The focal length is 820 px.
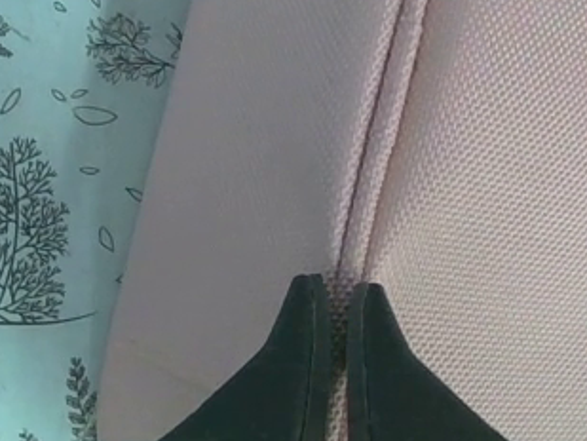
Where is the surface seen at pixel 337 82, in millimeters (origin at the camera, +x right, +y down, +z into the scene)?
(8, -24, 143)

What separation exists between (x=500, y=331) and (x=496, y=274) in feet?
0.04

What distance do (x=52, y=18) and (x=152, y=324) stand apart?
80mm

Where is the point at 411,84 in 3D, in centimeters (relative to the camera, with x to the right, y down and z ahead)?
(2.1, -2.4, 14.1)

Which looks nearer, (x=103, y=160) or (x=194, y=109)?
(x=194, y=109)

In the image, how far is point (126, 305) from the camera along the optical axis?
0.20 m

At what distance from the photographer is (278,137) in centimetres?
15.5

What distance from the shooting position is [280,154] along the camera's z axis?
15.3 centimetres

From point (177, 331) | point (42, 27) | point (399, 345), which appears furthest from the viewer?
point (42, 27)

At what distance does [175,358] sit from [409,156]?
0.07 m

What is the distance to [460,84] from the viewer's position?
0.14 meters

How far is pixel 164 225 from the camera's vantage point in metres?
0.18

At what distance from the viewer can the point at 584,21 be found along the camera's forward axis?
0.16 meters

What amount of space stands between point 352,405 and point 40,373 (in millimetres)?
138

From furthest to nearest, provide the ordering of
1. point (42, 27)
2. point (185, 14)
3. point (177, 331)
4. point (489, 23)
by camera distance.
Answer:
point (185, 14)
point (42, 27)
point (177, 331)
point (489, 23)

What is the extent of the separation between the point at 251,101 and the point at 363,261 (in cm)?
4.7

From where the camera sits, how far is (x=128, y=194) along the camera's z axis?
219 millimetres

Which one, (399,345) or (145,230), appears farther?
(145,230)

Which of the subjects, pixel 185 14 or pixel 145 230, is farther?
pixel 185 14

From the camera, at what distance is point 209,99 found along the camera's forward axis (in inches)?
7.03

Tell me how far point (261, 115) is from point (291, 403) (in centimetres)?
8.2

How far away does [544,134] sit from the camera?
0.16m

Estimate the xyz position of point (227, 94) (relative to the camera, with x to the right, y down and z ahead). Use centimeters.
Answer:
(-1.4, -2.7, 17.3)
